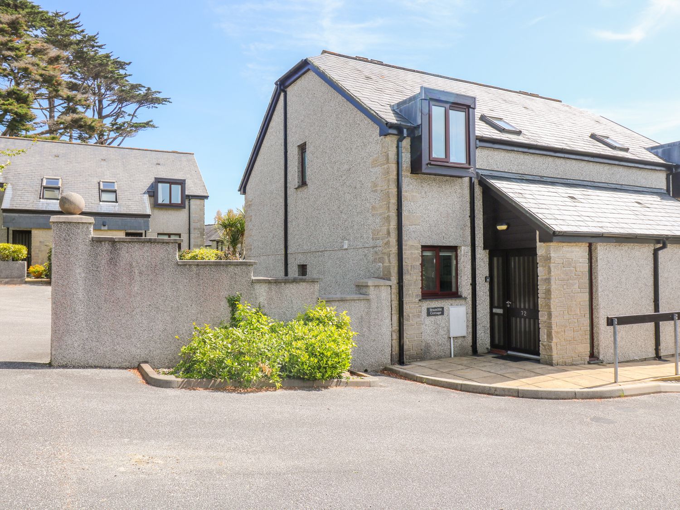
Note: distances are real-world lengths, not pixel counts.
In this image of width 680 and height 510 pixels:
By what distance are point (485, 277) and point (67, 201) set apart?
8.20m

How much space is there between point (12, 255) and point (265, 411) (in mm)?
20701

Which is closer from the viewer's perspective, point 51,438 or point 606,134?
point 51,438

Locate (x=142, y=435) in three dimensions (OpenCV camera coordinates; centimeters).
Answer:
(-195, 178, 475)

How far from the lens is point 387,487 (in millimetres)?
3945

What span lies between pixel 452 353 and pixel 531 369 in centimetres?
169

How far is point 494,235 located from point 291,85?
7.37m

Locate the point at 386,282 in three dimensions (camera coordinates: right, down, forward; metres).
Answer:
(0.91, 0.53, 9.38)

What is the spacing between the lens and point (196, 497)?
3.59 m

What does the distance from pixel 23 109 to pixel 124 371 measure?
2979 centimetres

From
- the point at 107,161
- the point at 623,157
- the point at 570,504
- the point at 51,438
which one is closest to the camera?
the point at 570,504

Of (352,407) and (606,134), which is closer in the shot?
(352,407)

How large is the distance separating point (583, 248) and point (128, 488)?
29.4 ft

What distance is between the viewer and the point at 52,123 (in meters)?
34.1

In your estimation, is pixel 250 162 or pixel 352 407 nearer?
pixel 352 407

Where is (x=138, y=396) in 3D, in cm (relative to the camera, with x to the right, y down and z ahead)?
(-257, 181, 613)

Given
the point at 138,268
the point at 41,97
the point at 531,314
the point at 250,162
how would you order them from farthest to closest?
the point at 41,97 → the point at 250,162 → the point at 531,314 → the point at 138,268

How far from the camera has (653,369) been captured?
364 inches

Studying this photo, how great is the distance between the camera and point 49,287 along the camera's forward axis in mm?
20156

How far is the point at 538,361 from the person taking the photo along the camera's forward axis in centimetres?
956

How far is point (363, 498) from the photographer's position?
373cm

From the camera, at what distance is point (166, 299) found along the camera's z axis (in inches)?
311

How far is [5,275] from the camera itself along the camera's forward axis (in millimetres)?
20562
